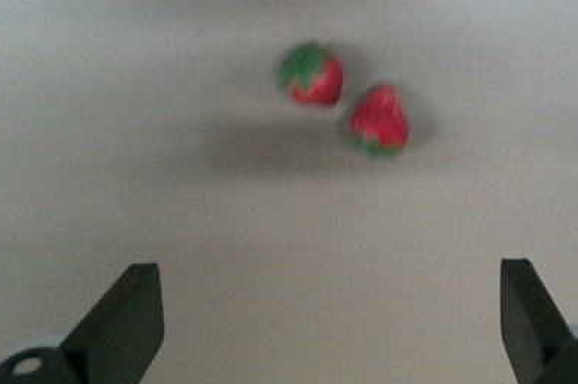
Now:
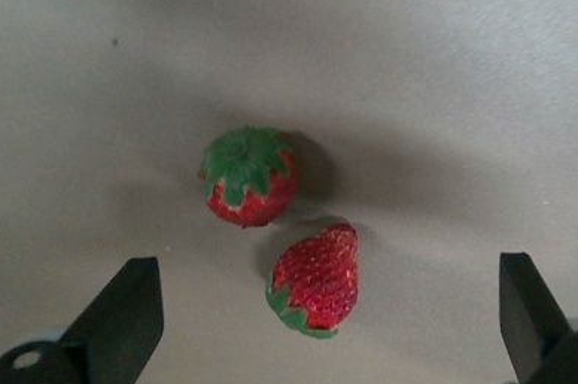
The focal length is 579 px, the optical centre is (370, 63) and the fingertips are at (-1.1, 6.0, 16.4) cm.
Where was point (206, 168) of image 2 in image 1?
[282, 79]
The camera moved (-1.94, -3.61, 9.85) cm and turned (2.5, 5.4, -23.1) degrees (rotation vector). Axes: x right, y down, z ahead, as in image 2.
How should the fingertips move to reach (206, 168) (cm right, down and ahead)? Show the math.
Match in image 1: (282, 79)
Lens distortion: small
With the camera's turn undone = (282, 79) rotated by (-2.5, -5.4, 23.1) degrees = (222, 57)
Shift in y = 57 − 168 = -111 px
Pixels from centre = 57 − 63 = -6 px
Depth = (focal length × move down − pixels from centre × move ahead) / shift = (579 × (-3.61) − (-6) × 9.85) / (-111) = (-2090.19 − (-59.1)) / (-111) = -2031.09 / (-111) = 18.3 cm
Right of the camera = (x − centre x) × depth / focal length = (206 − 370) × 18.3 / 579 = -5.2 cm
Down from the camera = (y − centre y) × depth / focal length = (168 − 63) × 18.3 / 579 = 3.3 cm
Offset = (right, down, depth) − fingertips = (-5.2, 3.3, 18.3) − (-1.1, 6.0, 16.4) = (-4.1, -2.7, 1.9) cm
If I closed now, would that point be between the fingertips? no
